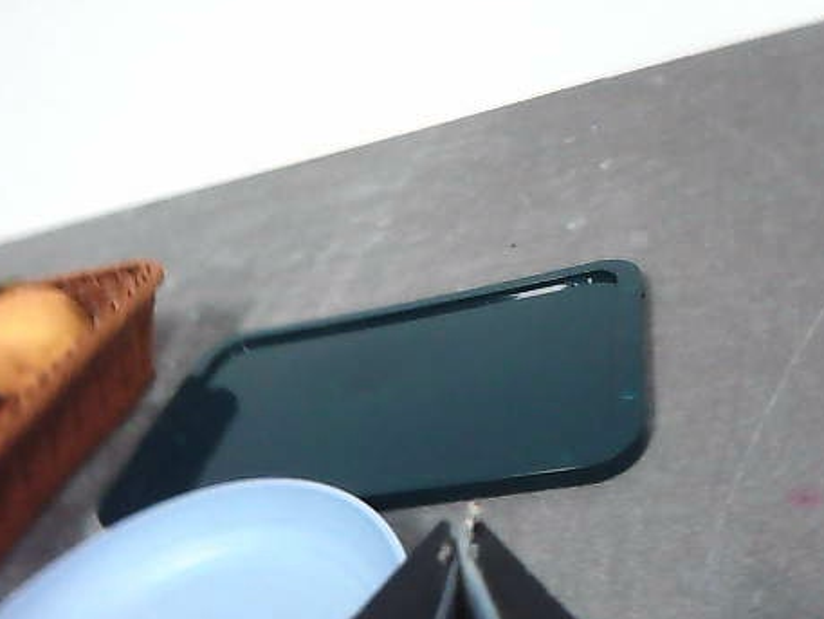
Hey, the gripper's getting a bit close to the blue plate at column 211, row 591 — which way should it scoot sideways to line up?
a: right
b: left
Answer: b
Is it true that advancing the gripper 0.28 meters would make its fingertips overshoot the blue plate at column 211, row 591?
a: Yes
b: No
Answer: a
